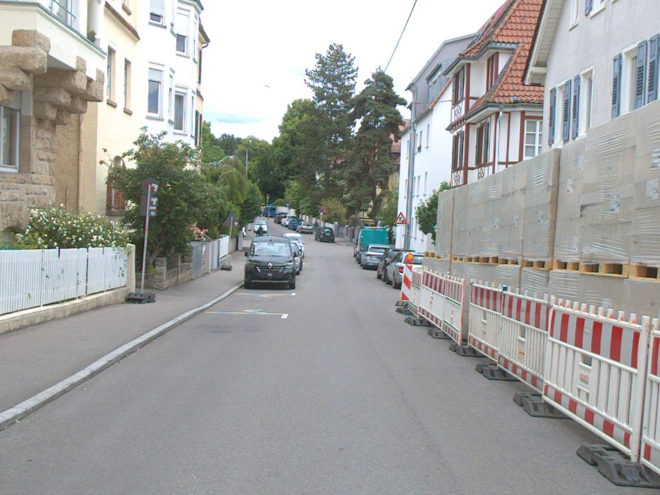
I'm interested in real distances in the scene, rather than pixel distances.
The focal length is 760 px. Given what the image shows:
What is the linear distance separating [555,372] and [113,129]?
62.8 ft

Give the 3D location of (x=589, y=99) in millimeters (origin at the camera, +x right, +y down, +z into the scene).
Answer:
(6874, -3741, 20225)

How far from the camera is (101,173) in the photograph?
22.5 meters

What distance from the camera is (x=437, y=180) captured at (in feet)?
150

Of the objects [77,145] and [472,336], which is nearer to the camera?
[472,336]

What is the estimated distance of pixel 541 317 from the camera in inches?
319

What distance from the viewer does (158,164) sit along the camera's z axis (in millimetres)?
22008

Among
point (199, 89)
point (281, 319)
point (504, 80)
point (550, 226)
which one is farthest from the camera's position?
point (199, 89)

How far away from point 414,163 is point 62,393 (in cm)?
4657

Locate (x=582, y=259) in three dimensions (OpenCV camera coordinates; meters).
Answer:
(2.65, 0.12, 8.01)

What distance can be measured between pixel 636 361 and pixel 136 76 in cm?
2345

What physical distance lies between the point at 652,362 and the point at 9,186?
45.6 feet

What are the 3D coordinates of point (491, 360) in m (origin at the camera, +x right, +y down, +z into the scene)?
(2.38, 1.58, 11.21)

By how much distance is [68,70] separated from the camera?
55.8ft

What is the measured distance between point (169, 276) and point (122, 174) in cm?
320

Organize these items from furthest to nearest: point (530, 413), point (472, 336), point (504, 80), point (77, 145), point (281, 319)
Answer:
1. point (504, 80)
2. point (77, 145)
3. point (281, 319)
4. point (472, 336)
5. point (530, 413)

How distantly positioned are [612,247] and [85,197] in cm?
1821

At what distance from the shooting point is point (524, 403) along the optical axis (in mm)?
7788

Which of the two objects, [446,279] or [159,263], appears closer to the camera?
[446,279]

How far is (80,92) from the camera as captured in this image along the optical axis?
676 inches

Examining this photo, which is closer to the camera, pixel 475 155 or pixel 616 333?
pixel 616 333

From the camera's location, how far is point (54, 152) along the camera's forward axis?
60.2 ft

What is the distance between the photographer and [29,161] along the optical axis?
1703 centimetres
